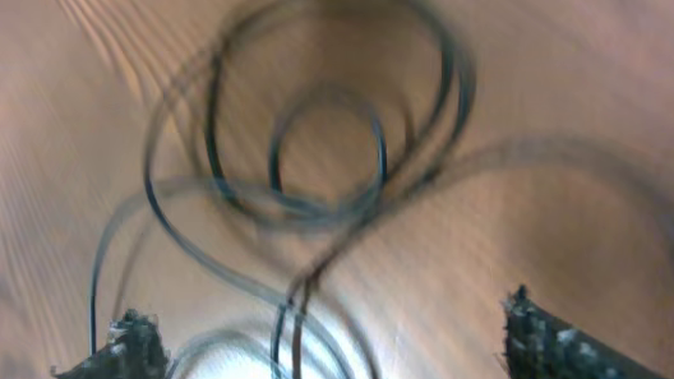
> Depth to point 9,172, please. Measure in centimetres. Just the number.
36.9
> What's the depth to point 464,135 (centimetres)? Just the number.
22.8
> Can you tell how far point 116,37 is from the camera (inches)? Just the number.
14.3
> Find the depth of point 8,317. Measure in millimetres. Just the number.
320
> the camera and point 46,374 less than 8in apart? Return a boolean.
False
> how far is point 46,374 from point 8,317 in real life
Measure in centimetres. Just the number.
6.9
